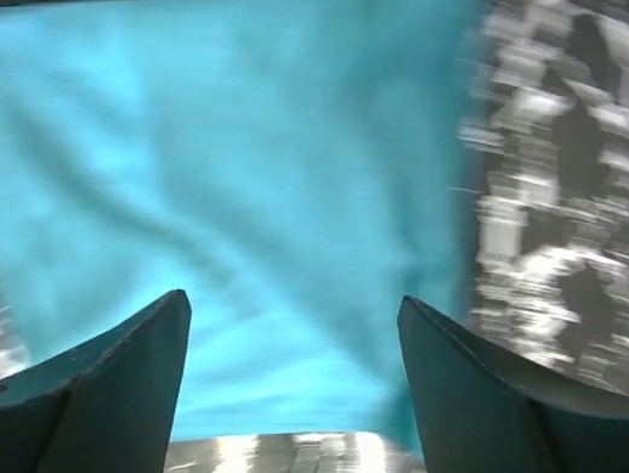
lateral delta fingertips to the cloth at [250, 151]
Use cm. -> Left 1.8 cm.
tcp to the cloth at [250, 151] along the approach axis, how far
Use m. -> 0.094 m.
